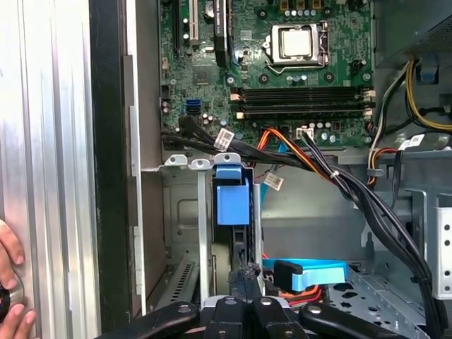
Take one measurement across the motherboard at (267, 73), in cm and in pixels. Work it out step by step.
True size ≈ 24.4 cm
Edges: (161, 73), (371, 73)
Size in pixels = 371 − 161 = 210 px
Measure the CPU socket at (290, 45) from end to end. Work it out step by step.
True size ≈ 7.5 cm
Edges: (263, 47), (328, 44)
Size in pixels = √((328 − 263)² + (47 − 44)²) = 65 px
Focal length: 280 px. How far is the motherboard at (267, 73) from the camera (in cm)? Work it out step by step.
Distance from the camera = focal length × true size / size in pixels = 280 × 24.4 / 210 = 32.5 cm
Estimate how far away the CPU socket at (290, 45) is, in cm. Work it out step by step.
Distance from the camera = focal length × true size / size in pixels = 280 × 7.5 / 65 = 32.3 cm
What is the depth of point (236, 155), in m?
0.184
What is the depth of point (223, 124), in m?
0.317
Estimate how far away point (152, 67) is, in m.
0.293
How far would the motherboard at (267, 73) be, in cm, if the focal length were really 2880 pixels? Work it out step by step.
Distance from the camera = focal length × true size / size in pixels = 2880 × 24.4 / 210 = 334.6 cm
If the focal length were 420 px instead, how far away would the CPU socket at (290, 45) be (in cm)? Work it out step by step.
Distance from the camera = focal length × true size / size in pixels = 420 × 7.5 / 65 = 48.5 cm
